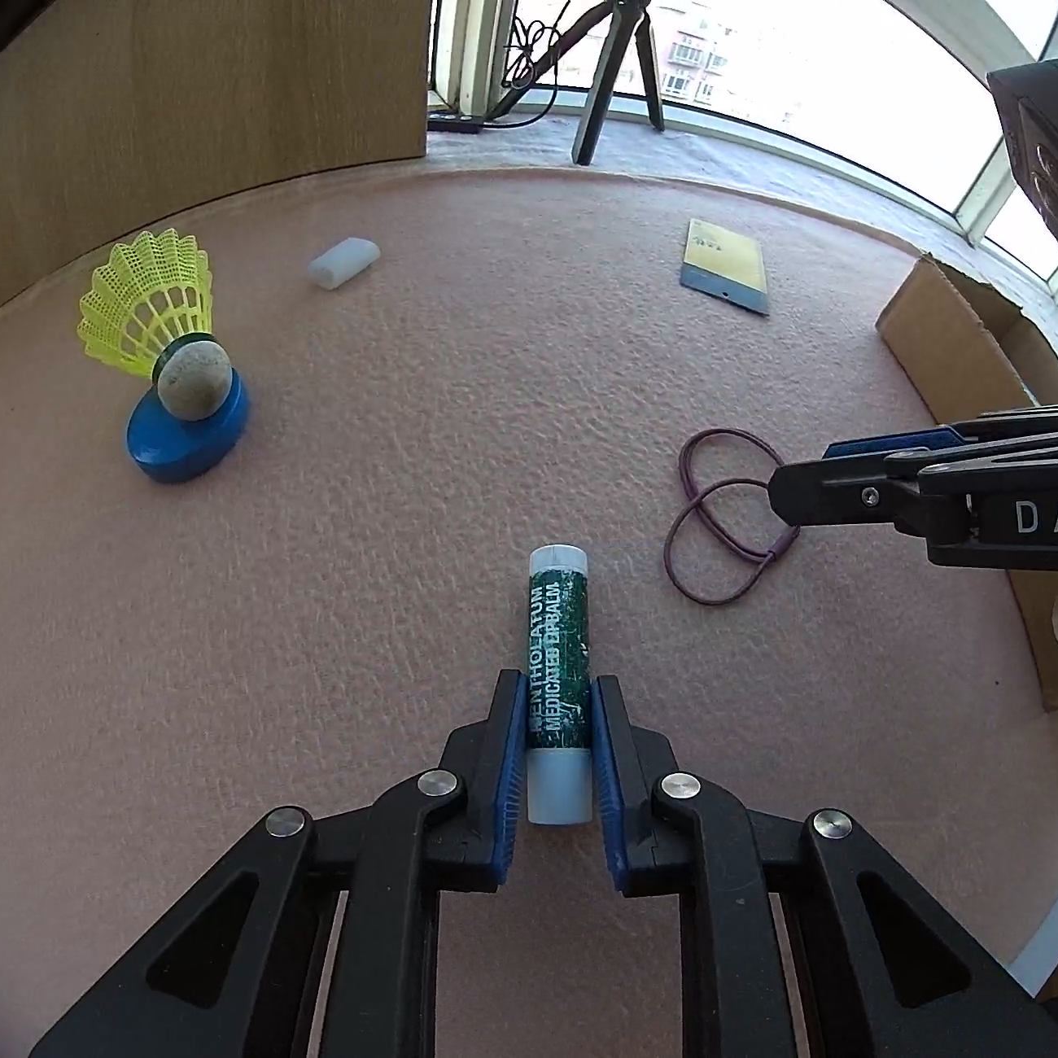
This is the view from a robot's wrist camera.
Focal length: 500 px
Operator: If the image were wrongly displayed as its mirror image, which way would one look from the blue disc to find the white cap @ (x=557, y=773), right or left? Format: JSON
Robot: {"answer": "left"}
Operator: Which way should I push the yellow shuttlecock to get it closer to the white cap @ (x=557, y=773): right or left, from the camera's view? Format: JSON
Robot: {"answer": "right"}
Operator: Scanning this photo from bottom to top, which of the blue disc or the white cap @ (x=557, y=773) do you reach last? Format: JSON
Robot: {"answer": "the blue disc"}
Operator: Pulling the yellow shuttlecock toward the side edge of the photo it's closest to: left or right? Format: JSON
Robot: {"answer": "left"}
